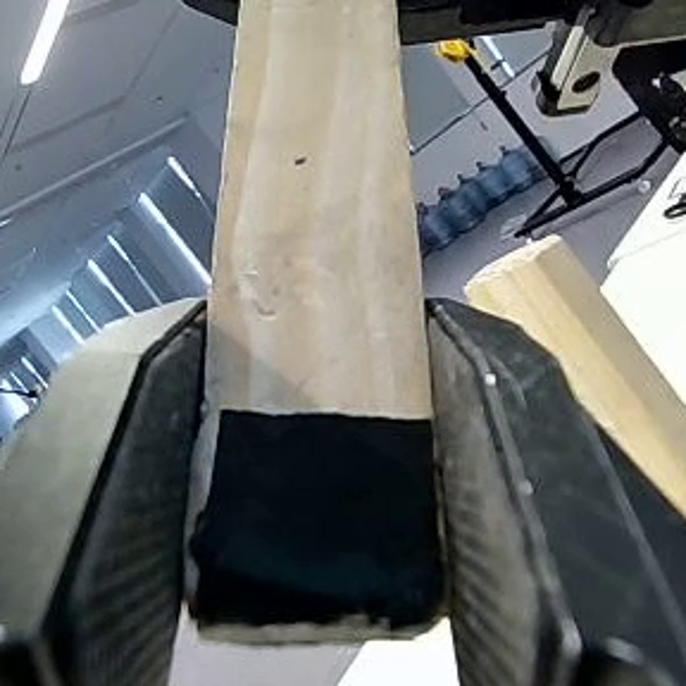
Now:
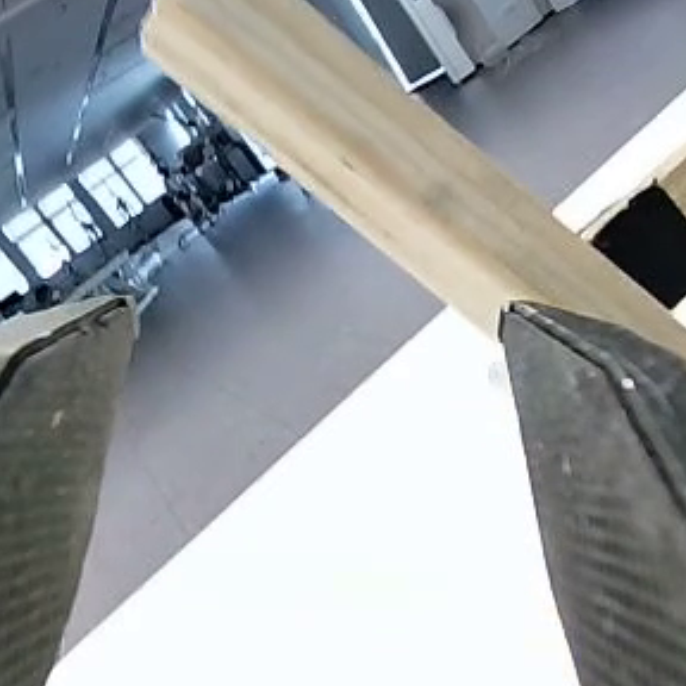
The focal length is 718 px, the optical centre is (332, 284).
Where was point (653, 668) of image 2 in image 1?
on the gripper
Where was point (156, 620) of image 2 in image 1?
out of view
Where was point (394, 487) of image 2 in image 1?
out of view
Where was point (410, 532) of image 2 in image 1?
out of view
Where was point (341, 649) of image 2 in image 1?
out of view
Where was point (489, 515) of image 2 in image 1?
out of view
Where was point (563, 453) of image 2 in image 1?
on the gripper
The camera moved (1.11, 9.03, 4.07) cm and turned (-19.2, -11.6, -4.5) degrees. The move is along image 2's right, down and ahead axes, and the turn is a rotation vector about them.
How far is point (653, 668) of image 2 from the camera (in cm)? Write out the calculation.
Same point in image 1: it moves with the camera, so can't triangulate
Depth: about 6.2 cm
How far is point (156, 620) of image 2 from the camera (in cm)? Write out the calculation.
Same point in image 1: out of view, so can't triangulate
Depth: about 42.2 cm
